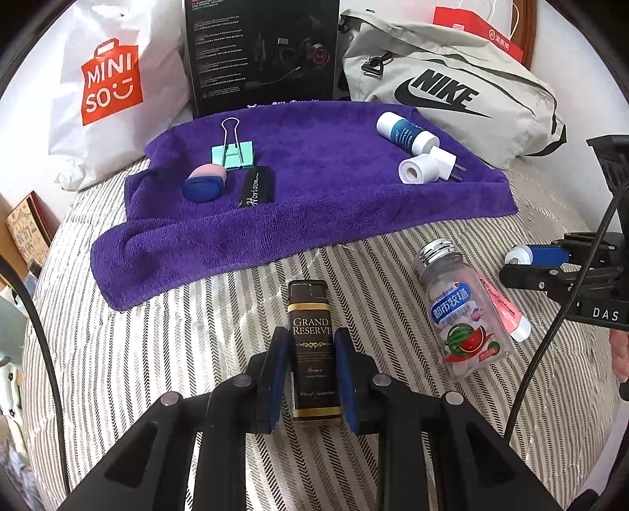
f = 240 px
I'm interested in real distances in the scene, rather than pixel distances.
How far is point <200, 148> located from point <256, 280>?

0.192 m

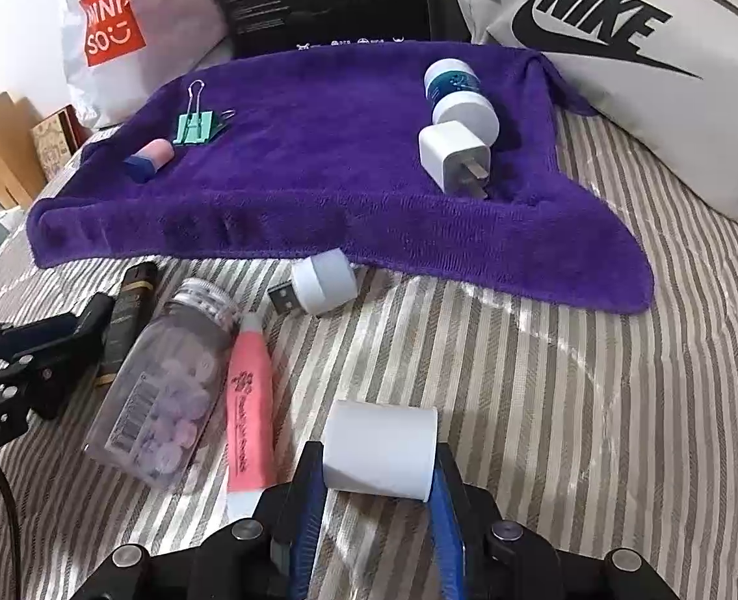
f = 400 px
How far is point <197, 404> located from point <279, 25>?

0.375 m

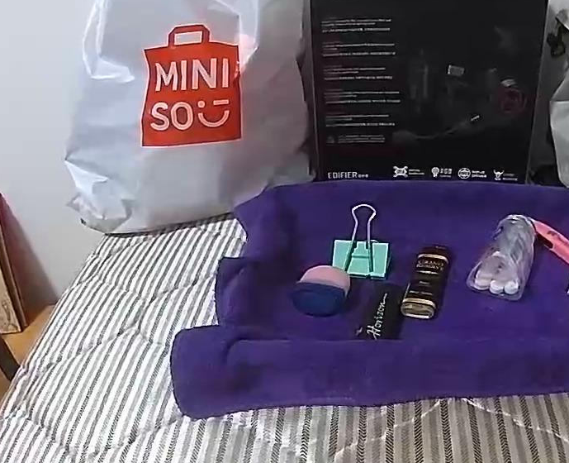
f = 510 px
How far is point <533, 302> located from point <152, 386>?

0.270 m

